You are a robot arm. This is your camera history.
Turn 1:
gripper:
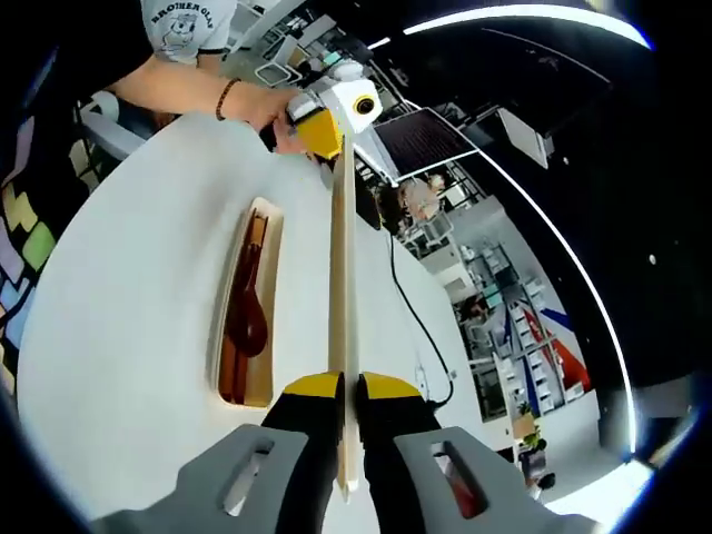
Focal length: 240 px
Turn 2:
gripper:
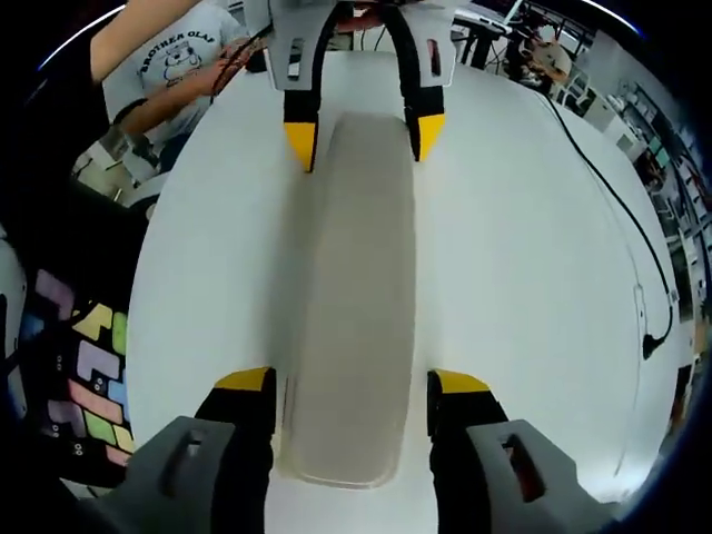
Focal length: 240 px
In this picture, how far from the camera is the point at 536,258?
The distance from the camera to the point at 536,258 comes out to 14.4 cm.
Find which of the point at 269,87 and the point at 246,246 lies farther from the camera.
Of the point at 269,87 and the point at 246,246, the one with the larger depth is the point at 269,87.
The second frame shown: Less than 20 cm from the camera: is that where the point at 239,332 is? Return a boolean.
true
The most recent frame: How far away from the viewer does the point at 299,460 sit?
The estimated depth of the point at 299,460 from the camera is 7.4 cm.
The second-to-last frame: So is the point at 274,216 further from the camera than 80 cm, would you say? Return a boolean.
false
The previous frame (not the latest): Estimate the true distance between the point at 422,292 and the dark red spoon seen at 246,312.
The point at 422,292 and the dark red spoon seen at 246,312 sit about 64.0 cm from each other.
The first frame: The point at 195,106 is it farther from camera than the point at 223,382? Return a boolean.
true
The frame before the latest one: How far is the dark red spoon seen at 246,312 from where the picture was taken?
The depth of the dark red spoon seen at 246,312 is 18.9 cm.
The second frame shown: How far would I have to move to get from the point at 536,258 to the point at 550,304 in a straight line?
Taking depth into account, the point at 536,258 and the point at 550,304 are 3.8 cm apart.
